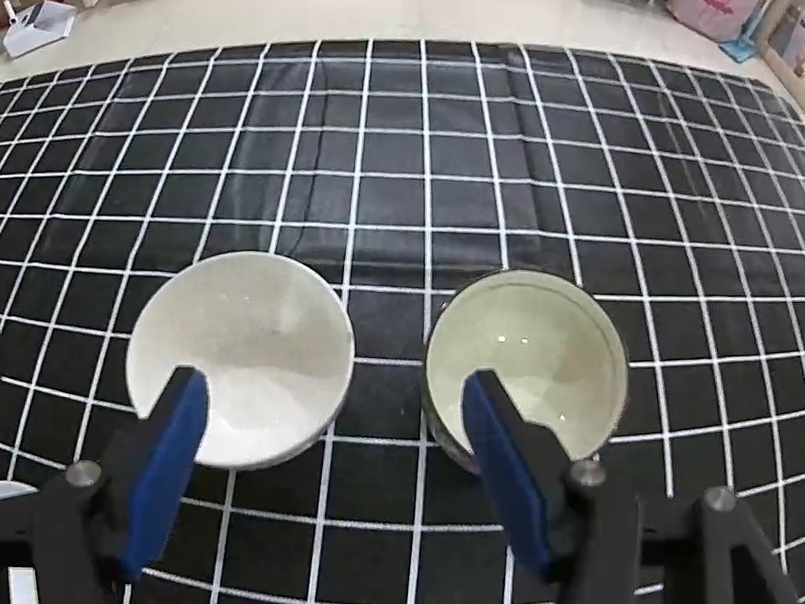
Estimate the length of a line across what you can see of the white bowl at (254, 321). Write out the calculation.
Physical span: about 11.3 cm
Opposite edges: (160, 288), (326, 424)
Span in pixels = sqrt((326 - 160)^2 + (424 - 288)^2) = 215 px
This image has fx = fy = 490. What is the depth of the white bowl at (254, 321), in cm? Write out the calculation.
Distance = focal length * physical span / span in pixels = 490 * 11.3 / 215 = 25.8 cm
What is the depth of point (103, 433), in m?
0.26
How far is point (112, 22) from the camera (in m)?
1.41
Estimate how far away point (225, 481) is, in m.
0.24
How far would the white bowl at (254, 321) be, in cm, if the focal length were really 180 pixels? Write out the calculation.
Distance = focal length * physical span / span in pixels = 180 * 11.3 / 215 = 9.5 cm
